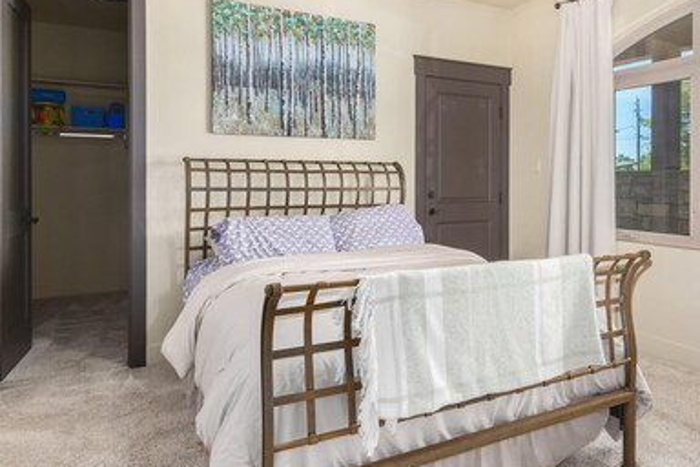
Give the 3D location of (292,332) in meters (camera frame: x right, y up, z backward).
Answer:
(-0.18, -0.33, -1.96)

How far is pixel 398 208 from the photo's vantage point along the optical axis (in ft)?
12.9

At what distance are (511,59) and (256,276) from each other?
11.7 ft

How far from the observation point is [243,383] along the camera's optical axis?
1.85 meters

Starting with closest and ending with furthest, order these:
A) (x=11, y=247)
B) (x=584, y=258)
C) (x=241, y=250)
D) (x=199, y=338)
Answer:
1. (x=584, y=258)
2. (x=199, y=338)
3. (x=241, y=250)
4. (x=11, y=247)

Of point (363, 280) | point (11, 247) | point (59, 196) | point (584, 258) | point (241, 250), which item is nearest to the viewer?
point (363, 280)

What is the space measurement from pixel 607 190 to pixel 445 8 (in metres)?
2.19

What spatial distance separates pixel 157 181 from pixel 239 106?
75 cm

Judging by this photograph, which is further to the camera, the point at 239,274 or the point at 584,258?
the point at 239,274

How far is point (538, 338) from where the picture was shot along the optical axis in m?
2.04

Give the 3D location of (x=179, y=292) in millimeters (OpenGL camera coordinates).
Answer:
(-1125, -384, -4042)

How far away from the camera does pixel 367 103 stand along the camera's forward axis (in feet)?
14.5

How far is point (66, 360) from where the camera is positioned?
13.6 ft

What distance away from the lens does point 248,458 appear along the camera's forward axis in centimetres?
177

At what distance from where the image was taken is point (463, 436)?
1.99 meters

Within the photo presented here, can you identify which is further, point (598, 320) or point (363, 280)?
point (598, 320)

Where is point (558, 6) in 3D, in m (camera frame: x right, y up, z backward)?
(1.72, 1.87, -4.15)

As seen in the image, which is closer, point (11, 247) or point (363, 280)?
point (363, 280)

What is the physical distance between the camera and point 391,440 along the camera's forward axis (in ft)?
6.30

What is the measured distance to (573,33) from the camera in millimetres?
4014

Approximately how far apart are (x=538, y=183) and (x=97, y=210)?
15.0ft

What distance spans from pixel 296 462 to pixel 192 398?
4.36ft

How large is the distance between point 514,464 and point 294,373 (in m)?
1.03
